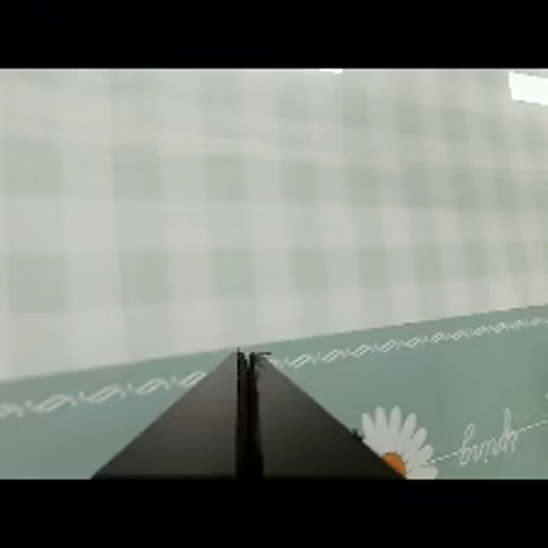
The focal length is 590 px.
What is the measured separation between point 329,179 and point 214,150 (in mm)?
118

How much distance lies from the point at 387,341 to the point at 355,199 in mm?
135

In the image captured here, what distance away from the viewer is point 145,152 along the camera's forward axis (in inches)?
17.22

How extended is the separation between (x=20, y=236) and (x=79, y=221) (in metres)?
0.04

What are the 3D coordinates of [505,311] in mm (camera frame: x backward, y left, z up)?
(-642, -273, -31)

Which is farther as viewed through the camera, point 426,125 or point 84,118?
point 426,125

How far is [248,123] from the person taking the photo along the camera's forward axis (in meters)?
0.49

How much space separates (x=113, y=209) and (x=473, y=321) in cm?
39.1

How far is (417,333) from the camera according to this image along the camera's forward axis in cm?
56.5

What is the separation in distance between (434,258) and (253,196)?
215 mm

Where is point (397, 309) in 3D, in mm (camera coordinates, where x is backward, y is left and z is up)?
(-557, -134, -25)

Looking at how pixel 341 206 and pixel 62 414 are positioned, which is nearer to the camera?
pixel 62 414

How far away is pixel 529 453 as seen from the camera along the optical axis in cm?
62.7

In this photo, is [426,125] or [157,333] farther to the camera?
[426,125]

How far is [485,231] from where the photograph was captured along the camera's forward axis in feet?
2.11

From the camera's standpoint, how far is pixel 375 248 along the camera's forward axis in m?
0.55

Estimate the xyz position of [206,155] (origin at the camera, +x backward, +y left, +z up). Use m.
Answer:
(-0.466, 0.039, 0.102)

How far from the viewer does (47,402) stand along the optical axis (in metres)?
0.38

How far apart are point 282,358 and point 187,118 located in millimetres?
206

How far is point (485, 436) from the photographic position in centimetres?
59.5

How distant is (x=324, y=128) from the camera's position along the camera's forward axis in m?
0.54
